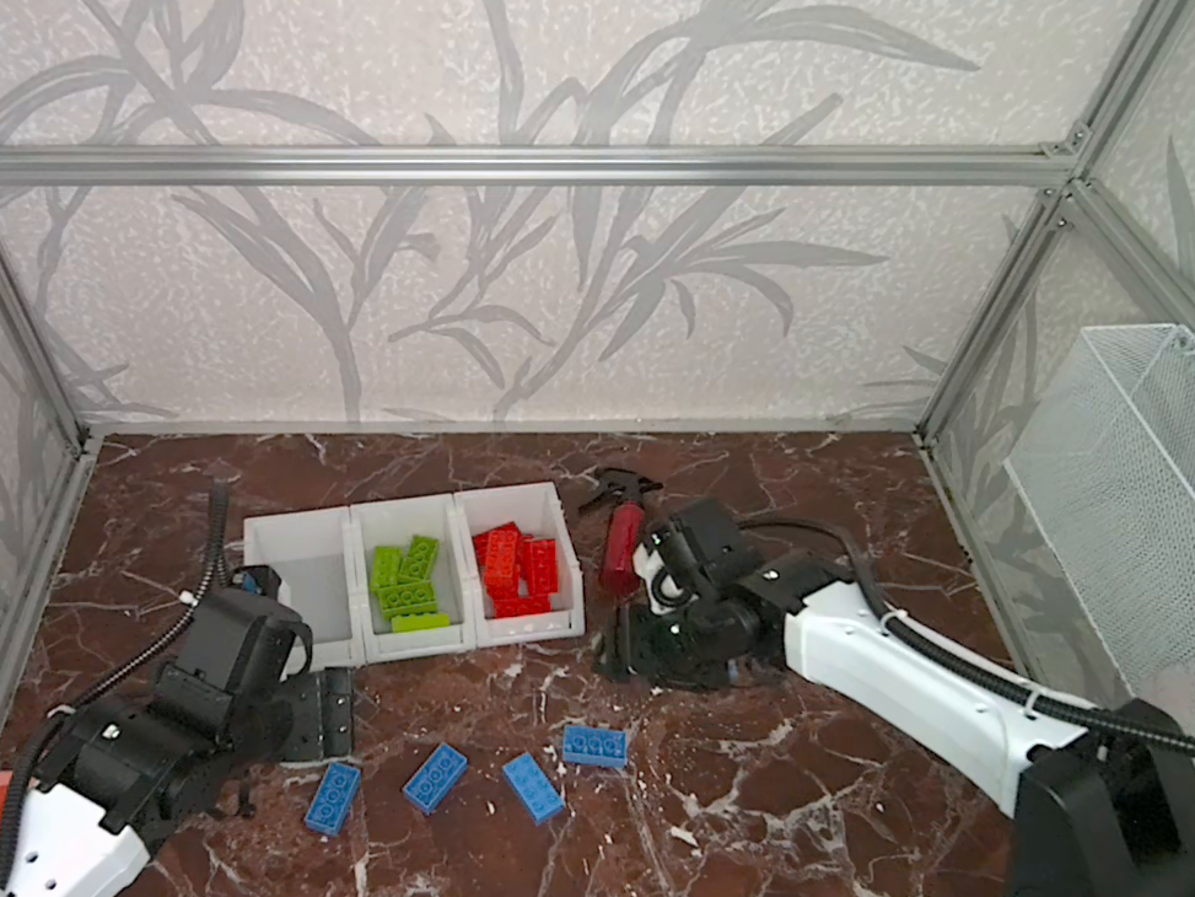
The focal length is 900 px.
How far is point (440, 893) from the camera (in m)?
0.85
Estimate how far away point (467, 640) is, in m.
0.98
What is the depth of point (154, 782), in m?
0.49
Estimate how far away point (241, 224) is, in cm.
103.4
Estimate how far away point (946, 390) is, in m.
1.21
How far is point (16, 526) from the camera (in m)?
1.15
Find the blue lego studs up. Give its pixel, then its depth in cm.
(537, 794), 89.3 cm
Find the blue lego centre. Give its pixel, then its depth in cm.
(432, 782), 89.6 cm
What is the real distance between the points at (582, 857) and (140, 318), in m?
0.82
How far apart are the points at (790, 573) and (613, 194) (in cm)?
54.8
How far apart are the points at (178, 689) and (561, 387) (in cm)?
78.8
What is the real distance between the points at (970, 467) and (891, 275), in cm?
30.0
